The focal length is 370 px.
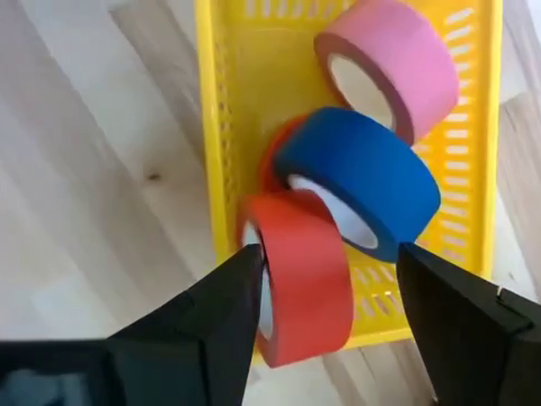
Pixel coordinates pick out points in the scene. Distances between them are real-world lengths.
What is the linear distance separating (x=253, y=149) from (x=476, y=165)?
102 millimetres

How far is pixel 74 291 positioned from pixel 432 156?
0.186 m

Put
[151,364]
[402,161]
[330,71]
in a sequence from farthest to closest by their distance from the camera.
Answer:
[330,71], [402,161], [151,364]

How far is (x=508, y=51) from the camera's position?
194 millimetres

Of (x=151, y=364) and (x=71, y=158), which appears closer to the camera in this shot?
(x=151, y=364)

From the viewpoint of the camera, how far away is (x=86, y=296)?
187 millimetres

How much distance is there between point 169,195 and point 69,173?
0.147 ft

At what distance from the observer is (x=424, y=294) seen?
85mm

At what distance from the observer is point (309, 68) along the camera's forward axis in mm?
179

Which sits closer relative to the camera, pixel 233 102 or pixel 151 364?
pixel 151 364

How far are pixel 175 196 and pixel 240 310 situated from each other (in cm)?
11.5

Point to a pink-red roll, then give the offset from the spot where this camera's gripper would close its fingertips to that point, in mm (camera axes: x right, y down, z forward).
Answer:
(396,61), offset (20, -64, 8)

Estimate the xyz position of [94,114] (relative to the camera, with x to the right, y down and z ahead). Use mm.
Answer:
(-79, -40, 173)

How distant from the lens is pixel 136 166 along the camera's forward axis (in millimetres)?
180

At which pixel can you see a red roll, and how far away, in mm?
(300, 283), 106 mm

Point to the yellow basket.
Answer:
(232, 135)

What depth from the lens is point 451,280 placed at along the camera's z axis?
7.6 centimetres

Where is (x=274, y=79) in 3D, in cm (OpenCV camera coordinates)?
(0.2, -5.9, 17.7)

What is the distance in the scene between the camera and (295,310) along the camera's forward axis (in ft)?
0.348

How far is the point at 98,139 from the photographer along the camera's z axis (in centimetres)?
17.5

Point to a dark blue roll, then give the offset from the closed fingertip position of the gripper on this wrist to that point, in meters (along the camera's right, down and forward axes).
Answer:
(367, 169), offset (0.009, -0.028, 0.001)
